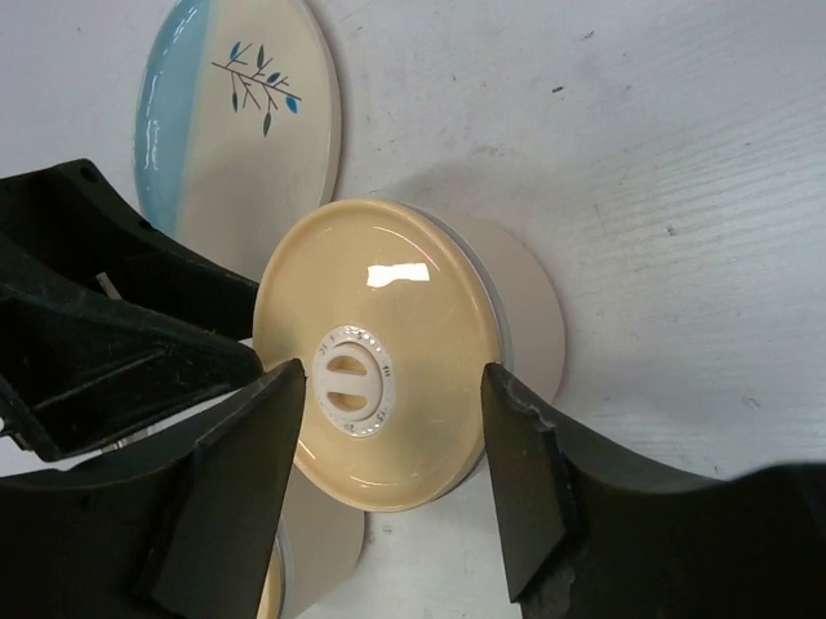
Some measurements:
Prompt: To narrow the gripper's gap from the blue-and-white plate at 239,121, is a move to the left or to the right needed?
A. right B. left
Response: B

Prompt: If the robot picked up the lid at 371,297, would it need to carry it left or right to reach the blue-and-white plate at 239,121?
A. left B. right
Response: A

Prompt: Would carrying the lid to the blue-and-white plate at 239,121 move it farther from the camera or closer to the camera?
A. farther B. closer
Response: A

Prompt: On screen, must the blue-and-white plate at 239,121 move down or up to reach the lid?
A. up B. down
Response: B

